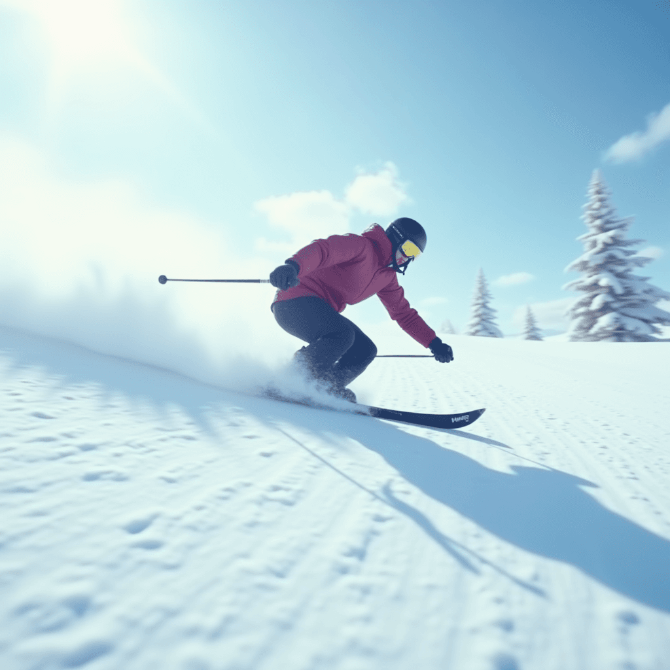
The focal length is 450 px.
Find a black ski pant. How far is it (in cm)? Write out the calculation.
Location: (326, 339)
Endpoints: (280, 301), (360, 371)
Size in pixels = √((360 - 280)² + (371 - 301)²) = 106 px
Actual size ≈ 63.8 cm
Distance from the camera = focal length × actual size / size in pixels = 450 × 63.8 / 106 = 270.8 cm
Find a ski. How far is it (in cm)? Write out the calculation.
Location: (388, 413)
Endpoints: (264, 395), (473, 421)
Size in pixels = √((473 - 264)² + (421 - 395)²) = 211 px
Actual size ≈ 119.4 cm
Distance from the camera = focal length × actual size / size in pixels = 450 × 119.4 / 211 = 254.6 cm
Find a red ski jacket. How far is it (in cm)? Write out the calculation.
Location: (356, 278)
Endpoints: (298, 251), (434, 330)
Size in pixels = √((434 - 298)² + (330 - 251)²) = 157 px
Actual size ≈ 97.2 cm
Distance from the camera = focal length × actual size / size in pixels = 450 × 97.2 / 157 = 278.6 cm
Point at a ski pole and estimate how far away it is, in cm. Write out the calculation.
Location: (237, 281)
Endpoints: (158, 279), (269, 281)
Size in pixels = √((269 - 158)² + (281 - 279)²) = 111 px
Actual size ≈ 73.6 cm
Distance from the camera = focal length × actual size / size in pixels = 450 × 73.6 / 111 = 298.4 cm
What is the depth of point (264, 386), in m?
2.649
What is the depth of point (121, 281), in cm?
306.0
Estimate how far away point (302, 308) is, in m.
2.672
